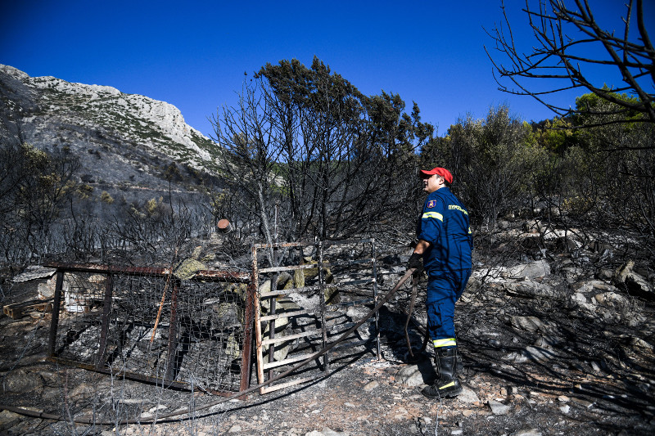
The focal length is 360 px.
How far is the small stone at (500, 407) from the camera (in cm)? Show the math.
Opposite edges: (487, 402), (509, 410)
True size ≈ 16.9 cm
Size in the image = √((509 - 487)² + (410 - 402)²) = 23 px
Distance = focal length × true size / size in the image = 360 × 16.9 / 23 = 264.5 cm
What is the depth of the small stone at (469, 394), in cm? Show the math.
Opposite edges: (460, 392), (479, 402)
True size ≈ 17.4 cm
Size in the image = √((479 - 460)² + (402 - 392)²) = 21 px
Distance = focal length × true size / size in the image = 360 × 17.4 / 21 = 298.3 cm
